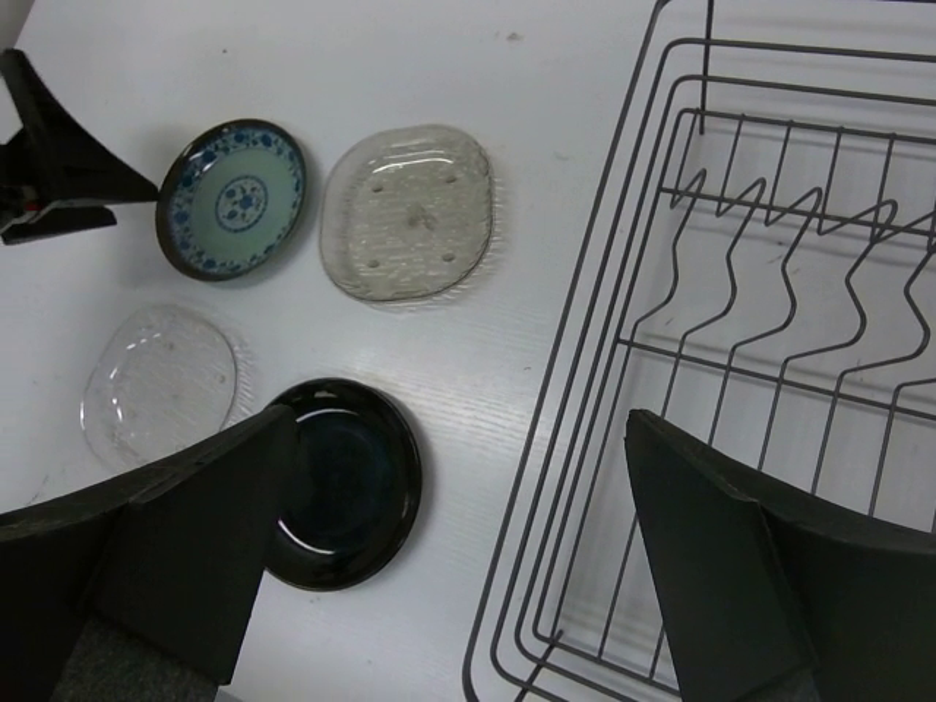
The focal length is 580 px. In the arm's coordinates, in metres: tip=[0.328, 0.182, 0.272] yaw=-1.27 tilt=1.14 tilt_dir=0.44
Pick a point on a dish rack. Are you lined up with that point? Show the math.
Dish rack: at (752, 299)
Where the gripper would land if it went straight down: (578, 466)
Offset right in the image ≈ 0.118 m
Offset up in the image ≈ 0.108 m
Image right, in the arm's axes = (cos(yaw), sin(yaw)) = (cos(-1.27), sin(-1.27)) = (0.296, -0.955)
Image up, in the arm's axes = (-sin(yaw), cos(yaw)) = (0.955, 0.296)
Move = offset right * image right + offset up * image up = 0.118 * (0.296, -0.955) + 0.108 * (0.955, 0.296) = (0.138, -0.081) m
Target = tip + move = (0.328, 0.182) + (0.138, -0.081) = (0.466, 0.101) m
Length of the move = sqrt(0.138^2 + (-0.081)^2) = 0.160 m
Lined up (within 0.02 m)? 0.160 >= 0.02, so no
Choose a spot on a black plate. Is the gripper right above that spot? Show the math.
Black plate: at (353, 497)
Where the gripper would land if it went straight down: (578, 466)
Offset right in the image ≈ -0.161 m
Offset up in the image ≈ -0.022 m
Image right, in the arm's axes = (cos(yaw), sin(yaw)) = (cos(-1.27), sin(-1.27)) = (0.296, -0.955)
Image up, in the arm's axes = (-sin(yaw), cos(yaw)) = (0.955, 0.296)
Move = offset right * image right + offset up * image up = -0.161 * (0.296, -0.955) + (-0.022) * (0.955, 0.296) = (-0.069, 0.147) m
Target = tip + move = (0.328, 0.182) + (-0.069, 0.147) = (0.259, 0.329) m
Length of the move = sqrt((-0.069)^2 + 0.147^2) = 0.162 m
Lined up (within 0.02 m)? 0.162 >= 0.02, so no
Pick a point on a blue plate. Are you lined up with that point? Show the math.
Blue plate: at (231, 193)
Where the gripper would land if it went straight down: (578, 466)
Offset right in the image ≈ -0.294 m
Offset up in the image ≈ 0.237 m
Image right, in the arm's axes = (cos(yaw), sin(yaw)) = (cos(-1.27), sin(-1.27)) = (0.296, -0.955)
Image up, in the arm's axes = (-sin(yaw), cos(yaw)) = (0.955, 0.296)
Move = offset right * image right + offset up * image up = -0.294 * (0.296, -0.955) + 0.237 * (0.955, 0.296) = (0.139, 0.351) m
Target = tip + move = (0.328, 0.182) + (0.139, 0.351) = (0.467, 0.533) m
Length of the move = sqrt(0.139^2 + 0.351^2) = 0.378 m
Lined up (within 0.02 m)? 0.378 >= 0.02, so no
